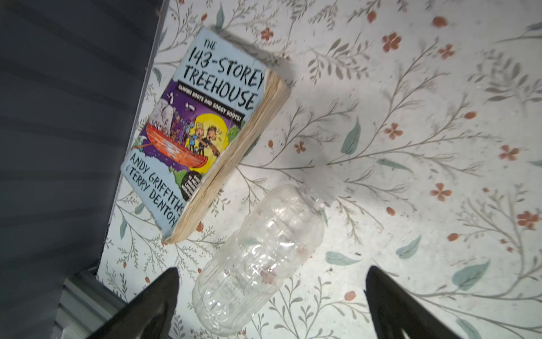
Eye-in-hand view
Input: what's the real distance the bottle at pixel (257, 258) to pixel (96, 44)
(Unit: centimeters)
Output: 34.3 centimeters
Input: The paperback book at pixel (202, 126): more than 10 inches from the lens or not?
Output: no
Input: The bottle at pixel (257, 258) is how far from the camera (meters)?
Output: 0.152 meters
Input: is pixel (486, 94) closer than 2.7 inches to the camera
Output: no
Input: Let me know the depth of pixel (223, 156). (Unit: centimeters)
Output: 18.6 centimeters
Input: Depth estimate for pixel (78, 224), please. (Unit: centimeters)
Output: 30.6 centimeters
